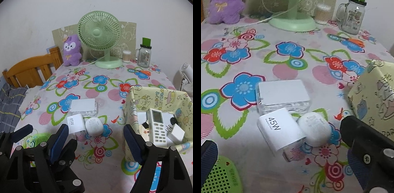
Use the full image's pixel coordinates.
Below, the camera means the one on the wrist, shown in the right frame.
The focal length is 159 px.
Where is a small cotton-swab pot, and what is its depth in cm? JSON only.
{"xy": [322, 13], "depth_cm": 54.0}
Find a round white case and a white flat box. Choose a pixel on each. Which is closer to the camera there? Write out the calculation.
Round white case: pixel (314, 127), depth: about 22.0 cm
White flat box: pixel (283, 93), depth: about 24.9 cm
Compare the depths: 22.0 < 24.9
Closer to the camera: round white case
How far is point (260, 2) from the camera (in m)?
0.556
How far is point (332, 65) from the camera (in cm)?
36.8
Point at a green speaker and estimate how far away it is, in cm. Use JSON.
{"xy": [217, 187], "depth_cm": 16.3}
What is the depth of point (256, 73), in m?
0.323
